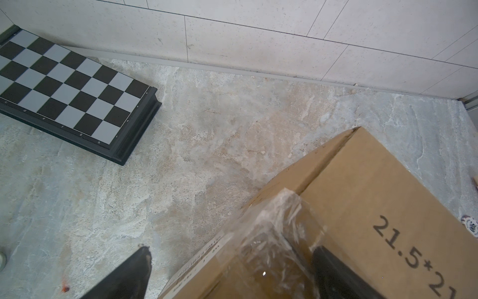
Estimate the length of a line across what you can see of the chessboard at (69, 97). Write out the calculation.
Actual size ≈ 13.1 cm
Opposite edges: (53, 135), (87, 58)
Size in pixels = √((87 − 53)² + (135 − 58)²) = 84 px
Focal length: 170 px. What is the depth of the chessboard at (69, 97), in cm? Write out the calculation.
Depth = focal length × actual size / size in pixels = 170 × 13.1 / 84 = 26.5 cm
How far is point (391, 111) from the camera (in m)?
0.406
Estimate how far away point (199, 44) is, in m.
0.343
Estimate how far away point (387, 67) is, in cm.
39.7
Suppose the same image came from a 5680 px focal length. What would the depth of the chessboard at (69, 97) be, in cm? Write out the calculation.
Depth = focal length × actual size / size in pixels = 5680 × 13.1 / 84 = 885.8 cm
